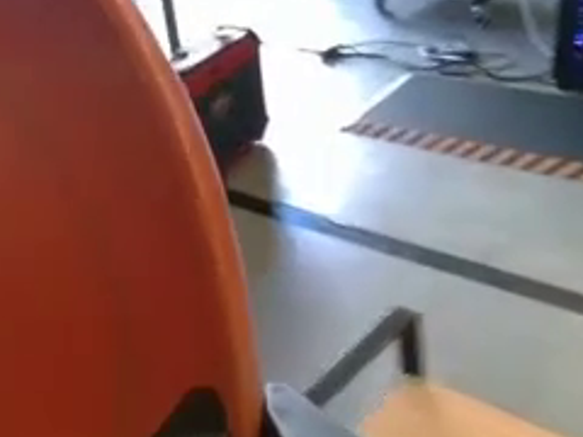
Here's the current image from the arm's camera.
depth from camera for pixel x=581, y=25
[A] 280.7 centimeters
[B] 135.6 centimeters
A

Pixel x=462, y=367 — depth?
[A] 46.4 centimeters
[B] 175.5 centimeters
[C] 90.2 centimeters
B

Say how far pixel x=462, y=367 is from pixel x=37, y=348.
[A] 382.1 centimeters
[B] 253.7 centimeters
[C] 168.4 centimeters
C

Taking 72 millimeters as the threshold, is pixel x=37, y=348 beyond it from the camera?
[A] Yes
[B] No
A

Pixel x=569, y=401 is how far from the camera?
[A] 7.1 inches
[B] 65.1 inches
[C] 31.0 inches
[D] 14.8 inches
B

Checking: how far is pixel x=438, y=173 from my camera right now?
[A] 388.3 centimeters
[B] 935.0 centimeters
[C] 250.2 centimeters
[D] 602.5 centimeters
C

